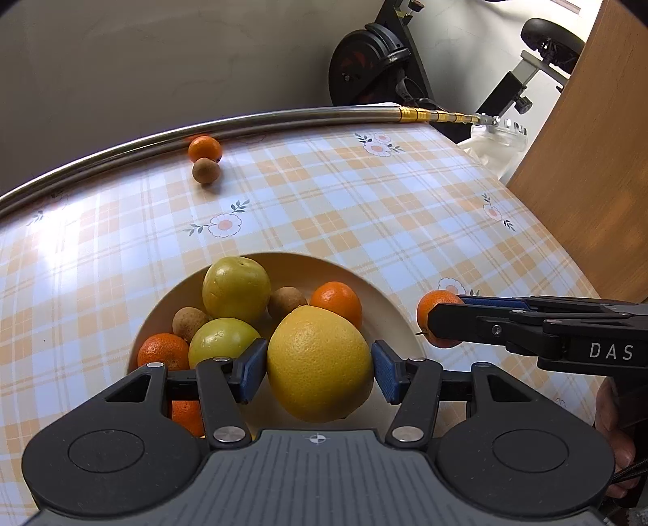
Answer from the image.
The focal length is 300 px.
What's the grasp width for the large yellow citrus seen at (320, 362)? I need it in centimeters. about 5 centimeters
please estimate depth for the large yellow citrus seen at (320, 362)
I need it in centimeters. about 13 centimeters
